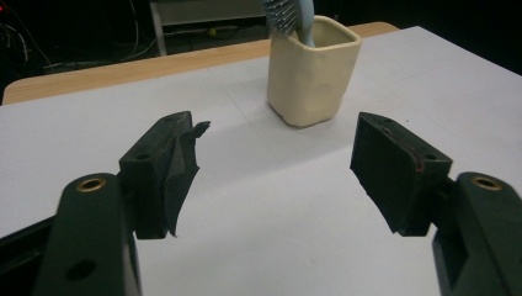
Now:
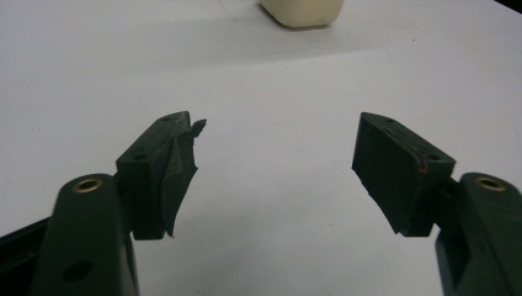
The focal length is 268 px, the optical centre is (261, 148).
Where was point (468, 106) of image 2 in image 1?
hidden
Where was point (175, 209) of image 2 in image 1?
on the gripper
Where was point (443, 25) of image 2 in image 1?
[435, 97]
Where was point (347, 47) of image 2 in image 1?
[348, 140]
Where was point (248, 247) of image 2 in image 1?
out of view
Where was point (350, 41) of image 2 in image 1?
[350, 132]
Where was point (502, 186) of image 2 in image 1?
on the gripper
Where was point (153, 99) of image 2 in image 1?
[193, 223]
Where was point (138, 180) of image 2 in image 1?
on the gripper
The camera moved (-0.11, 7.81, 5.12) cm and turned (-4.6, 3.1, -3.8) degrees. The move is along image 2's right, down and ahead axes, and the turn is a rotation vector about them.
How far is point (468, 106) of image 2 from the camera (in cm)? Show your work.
Same point in image 1: hidden, so can't triangulate
Depth ~ 25.5 cm
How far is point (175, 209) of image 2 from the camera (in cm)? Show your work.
Same point in image 1: it moves with the camera, so can't triangulate
Depth ~ 9.1 cm
